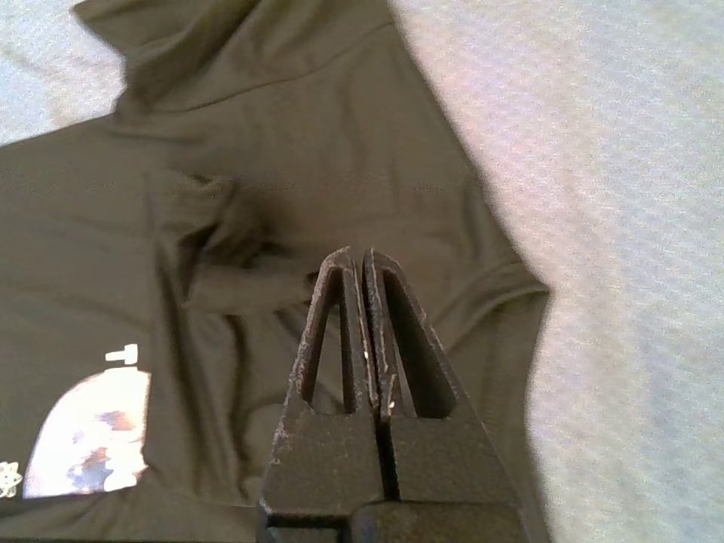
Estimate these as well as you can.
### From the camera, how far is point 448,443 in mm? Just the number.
78

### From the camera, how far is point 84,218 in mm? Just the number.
309

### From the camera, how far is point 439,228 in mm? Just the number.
280

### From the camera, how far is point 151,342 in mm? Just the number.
283

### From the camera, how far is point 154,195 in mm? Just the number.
271

